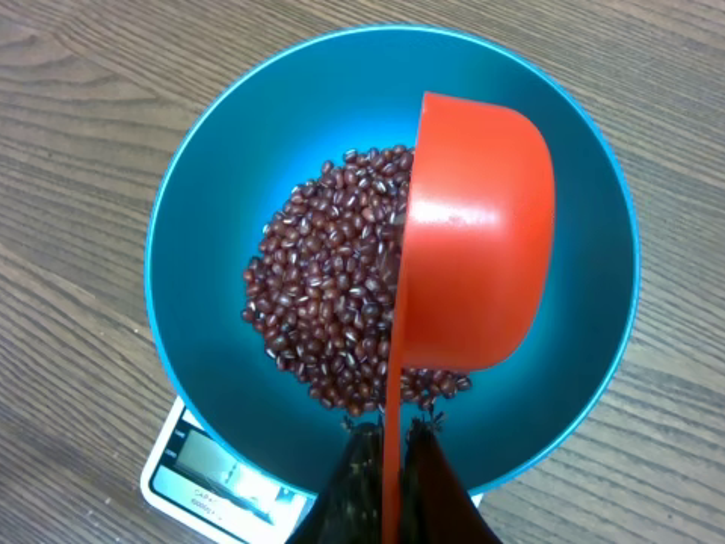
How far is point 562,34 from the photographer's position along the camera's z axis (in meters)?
0.281

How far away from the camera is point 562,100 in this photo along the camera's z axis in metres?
0.164

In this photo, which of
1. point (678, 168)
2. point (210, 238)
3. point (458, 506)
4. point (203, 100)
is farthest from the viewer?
point (203, 100)

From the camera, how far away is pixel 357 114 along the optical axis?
0.217 m

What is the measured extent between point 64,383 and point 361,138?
0.208 m

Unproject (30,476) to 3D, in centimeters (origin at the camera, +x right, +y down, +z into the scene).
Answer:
(-17.3, 10.7, 27.2)

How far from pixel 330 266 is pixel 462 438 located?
8.9 centimetres

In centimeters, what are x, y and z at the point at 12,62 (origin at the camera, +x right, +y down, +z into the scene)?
(-21.7, -13.1, 32.3)

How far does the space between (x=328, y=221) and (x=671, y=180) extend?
19.2cm

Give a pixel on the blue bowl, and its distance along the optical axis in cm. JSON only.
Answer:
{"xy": [213, 197], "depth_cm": 19.8}

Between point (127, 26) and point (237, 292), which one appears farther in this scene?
point (127, 26)

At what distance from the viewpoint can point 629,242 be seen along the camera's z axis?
15.4 centimetres

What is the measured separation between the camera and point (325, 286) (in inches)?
8.32

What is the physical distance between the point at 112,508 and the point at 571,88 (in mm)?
339

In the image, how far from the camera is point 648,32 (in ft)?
0.901

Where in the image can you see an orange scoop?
[478, 234]

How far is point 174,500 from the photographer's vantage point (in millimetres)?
244

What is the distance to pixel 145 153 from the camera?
11.80 inches

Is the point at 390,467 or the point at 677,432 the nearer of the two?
the point at 390,467
